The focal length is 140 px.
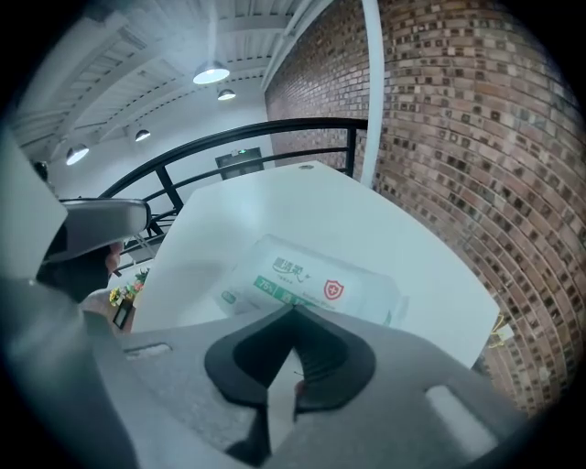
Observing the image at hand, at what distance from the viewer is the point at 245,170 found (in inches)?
217.15

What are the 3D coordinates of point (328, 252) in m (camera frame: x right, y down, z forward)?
(0.054, 0.024, 0.219)

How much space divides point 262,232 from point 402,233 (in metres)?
0.279

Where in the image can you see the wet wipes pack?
[320, 282]

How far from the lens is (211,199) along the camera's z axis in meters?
0.426

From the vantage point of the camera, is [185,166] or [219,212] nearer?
[219,212]

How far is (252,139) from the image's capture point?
4.632 meters

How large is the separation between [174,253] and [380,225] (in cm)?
44.2

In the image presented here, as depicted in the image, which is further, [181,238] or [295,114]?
[295,114]

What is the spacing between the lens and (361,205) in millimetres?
310

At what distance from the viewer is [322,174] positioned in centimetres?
48.1

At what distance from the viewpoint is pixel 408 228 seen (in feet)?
0.784

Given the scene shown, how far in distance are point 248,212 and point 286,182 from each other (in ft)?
0.632

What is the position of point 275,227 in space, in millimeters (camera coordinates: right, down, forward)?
(-39, -19, 278)

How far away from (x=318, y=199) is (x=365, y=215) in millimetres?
126

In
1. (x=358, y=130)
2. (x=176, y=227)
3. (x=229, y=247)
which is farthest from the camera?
(x=358, y=130)

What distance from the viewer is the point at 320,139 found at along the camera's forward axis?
5.461 ft

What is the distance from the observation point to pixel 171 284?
0.629 feet
